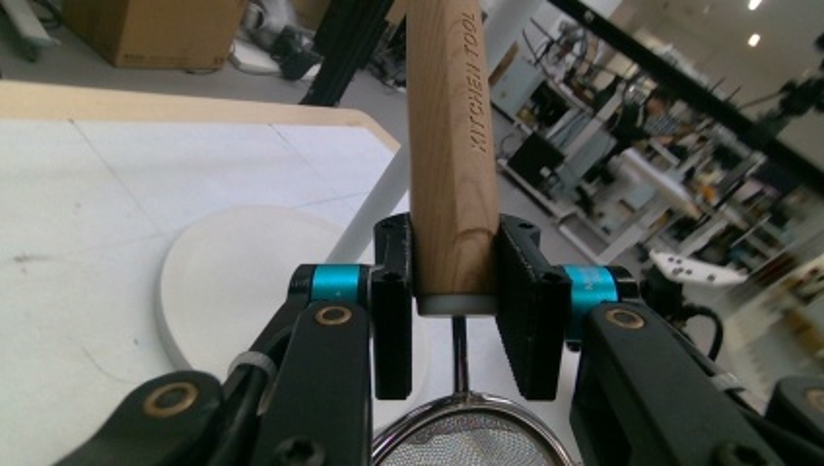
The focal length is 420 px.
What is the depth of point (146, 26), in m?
1.481
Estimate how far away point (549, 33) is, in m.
4.867
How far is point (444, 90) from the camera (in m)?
0.116
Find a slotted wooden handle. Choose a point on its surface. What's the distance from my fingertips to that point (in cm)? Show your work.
Where the fingertips would meet: at (448, 260), depth: about 11.4 cm
Slotted wooden handle: at (453, 189), depth: about 10.1 cm
Forward = object depth - fingertip depth = 10.1 - 11.4 = -1.3 cm
Right of the fingertips: about 0.0 cm
Down from the fingertips: about -1.8 cm
Straight-line distance = sqrt(forward^2 + right^2 + down^2) = sqrt((-1.3)^2 + 0.0^2 + (-1.8)^2) = 2.2 cm
